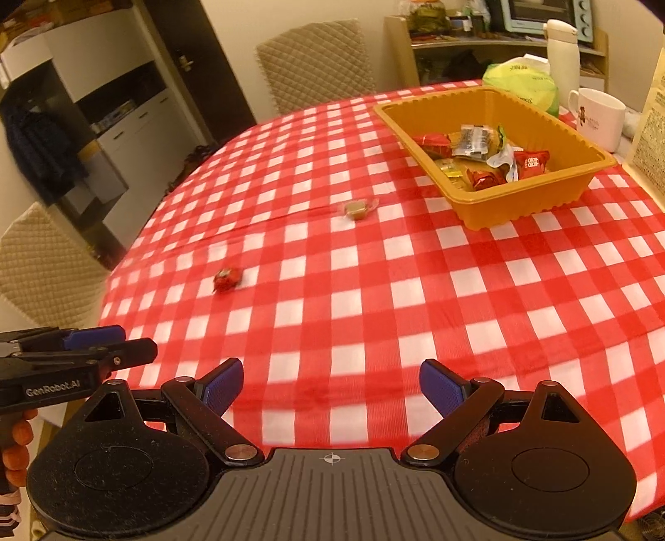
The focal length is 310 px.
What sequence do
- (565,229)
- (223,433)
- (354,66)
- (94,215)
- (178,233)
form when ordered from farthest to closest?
(94,215) → (354,66) → (178,233) → (565,229) → (223,433)

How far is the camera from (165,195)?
91.92 inches

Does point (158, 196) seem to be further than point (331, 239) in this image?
Yes

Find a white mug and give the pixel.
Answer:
(598, 117)

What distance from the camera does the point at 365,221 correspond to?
340mm

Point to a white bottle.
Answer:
(562, 54)

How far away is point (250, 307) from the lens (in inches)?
12.23

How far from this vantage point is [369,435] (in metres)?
0.199

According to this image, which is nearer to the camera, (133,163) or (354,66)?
(354,66)

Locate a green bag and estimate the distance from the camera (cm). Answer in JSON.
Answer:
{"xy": [523, 83], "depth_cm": 34.8}

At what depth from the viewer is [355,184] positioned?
1.291 ft

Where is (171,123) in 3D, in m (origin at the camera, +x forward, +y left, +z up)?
(2.417, 1.563, 1.599)

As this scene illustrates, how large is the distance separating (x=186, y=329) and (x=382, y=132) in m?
0.423

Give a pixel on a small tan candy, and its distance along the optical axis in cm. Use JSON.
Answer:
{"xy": [355, 209], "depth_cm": 34.0}

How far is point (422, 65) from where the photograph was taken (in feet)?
3.591

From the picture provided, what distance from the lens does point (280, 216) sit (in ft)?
1.261

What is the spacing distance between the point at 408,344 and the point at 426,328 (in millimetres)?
20

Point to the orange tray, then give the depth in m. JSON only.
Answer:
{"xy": [519, 208], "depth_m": 0.262}

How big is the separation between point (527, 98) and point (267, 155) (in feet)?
1.569

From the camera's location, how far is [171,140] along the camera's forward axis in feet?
7.913

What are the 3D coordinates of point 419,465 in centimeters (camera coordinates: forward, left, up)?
(5.4, -1.8, -3.6)

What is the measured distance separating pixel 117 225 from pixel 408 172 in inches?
86.84
